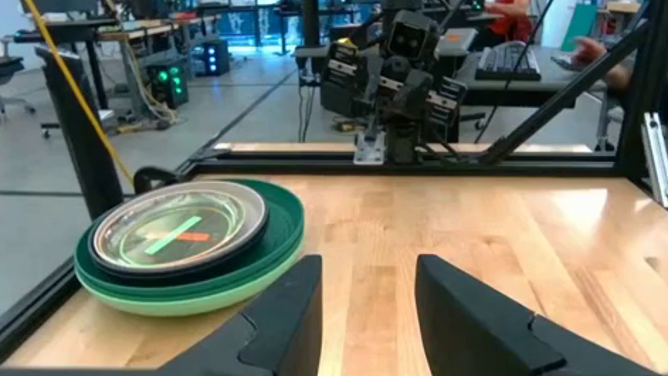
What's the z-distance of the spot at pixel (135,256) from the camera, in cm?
48.3 centimetres

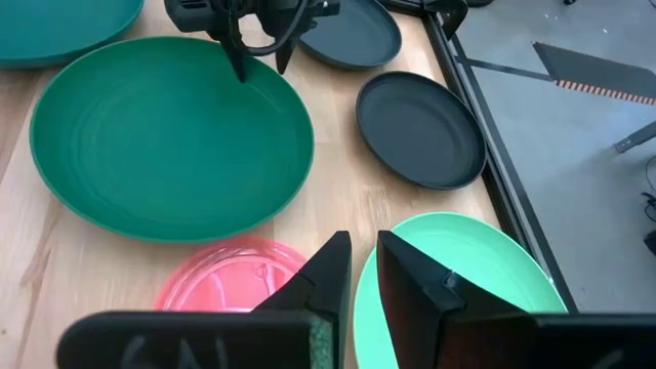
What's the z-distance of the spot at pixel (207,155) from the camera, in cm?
35.2 centimetres

